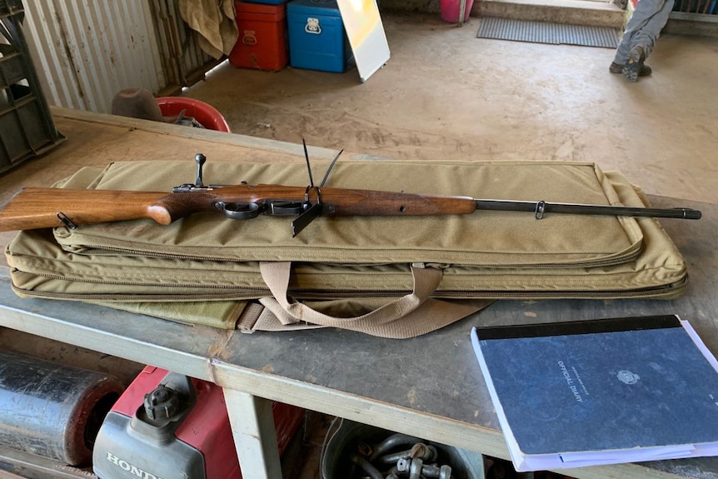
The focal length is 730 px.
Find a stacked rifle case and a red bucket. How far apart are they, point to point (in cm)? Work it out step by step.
Stacked rifle case: at (356, 248), depth ≈ 113.2 cm
Red bucket: at (193, 112), depth ≈ 233.7 cm
Offset in the image plane ≈ 67.7 cm
Depth offset = 233.7 - 113.2 = 120.5 cm
Total distance = √(offset in the image plane² + depth offset²) = √(67.7² + 120.5²) = 138.2 cm
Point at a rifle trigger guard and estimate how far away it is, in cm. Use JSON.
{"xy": [239, 210], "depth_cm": 118.9}
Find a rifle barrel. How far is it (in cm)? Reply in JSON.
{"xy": [585, 209], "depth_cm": 117.7}
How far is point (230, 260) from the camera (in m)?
1.138
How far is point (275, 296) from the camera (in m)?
1.103
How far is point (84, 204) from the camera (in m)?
1.181
